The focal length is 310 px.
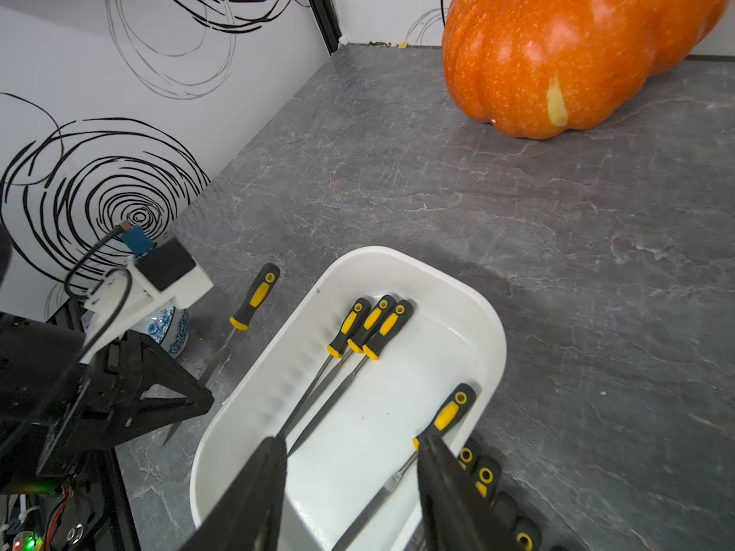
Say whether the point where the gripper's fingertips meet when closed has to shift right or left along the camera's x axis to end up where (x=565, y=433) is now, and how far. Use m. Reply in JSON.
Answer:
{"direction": "right", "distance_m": 0.144}

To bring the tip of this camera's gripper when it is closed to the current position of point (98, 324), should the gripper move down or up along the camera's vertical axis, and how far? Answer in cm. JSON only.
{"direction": "up", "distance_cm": 2.0}

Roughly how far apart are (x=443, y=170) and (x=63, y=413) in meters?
0.402

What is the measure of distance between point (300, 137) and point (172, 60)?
247mm

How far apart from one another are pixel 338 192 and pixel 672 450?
38.8cm

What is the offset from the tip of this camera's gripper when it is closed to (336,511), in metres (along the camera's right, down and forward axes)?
(-0.020, 0.125, 0.150)

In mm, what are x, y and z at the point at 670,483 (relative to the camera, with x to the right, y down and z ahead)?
(185, 119, 200)

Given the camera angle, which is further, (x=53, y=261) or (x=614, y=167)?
(x=53, y=261)

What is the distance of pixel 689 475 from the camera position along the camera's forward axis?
0.655 ft

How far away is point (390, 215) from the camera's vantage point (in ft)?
1.246

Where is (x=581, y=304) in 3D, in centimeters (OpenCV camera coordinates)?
(17.5, 2.2, 26.4)

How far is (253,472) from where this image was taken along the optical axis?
7.4 cm

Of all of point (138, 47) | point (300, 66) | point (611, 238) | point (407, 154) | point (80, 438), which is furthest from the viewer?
point (300, 66)

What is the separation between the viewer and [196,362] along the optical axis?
1.216 ft

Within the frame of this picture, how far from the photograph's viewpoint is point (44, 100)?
0.421 m

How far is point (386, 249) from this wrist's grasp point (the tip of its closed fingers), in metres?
0.192

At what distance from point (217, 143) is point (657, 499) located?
29.13 inches

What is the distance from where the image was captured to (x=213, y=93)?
0.572 m

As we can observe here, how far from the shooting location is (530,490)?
0.717ft

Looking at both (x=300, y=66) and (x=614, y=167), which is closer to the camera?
(x=614, y=167)

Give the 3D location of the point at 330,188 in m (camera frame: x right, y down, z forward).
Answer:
(-0.055, -0.117, 0.442)

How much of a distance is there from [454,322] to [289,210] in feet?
0.959

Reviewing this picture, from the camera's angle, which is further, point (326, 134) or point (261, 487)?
point (326, 134)

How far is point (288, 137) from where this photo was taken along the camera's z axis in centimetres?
55.1

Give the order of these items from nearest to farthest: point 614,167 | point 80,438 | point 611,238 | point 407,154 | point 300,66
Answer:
1. point 80,438
2. point 611,238
3. point 614,167
4. point 407,154
5. point 300,66

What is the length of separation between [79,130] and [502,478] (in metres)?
0.693

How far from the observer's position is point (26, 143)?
42.5cm
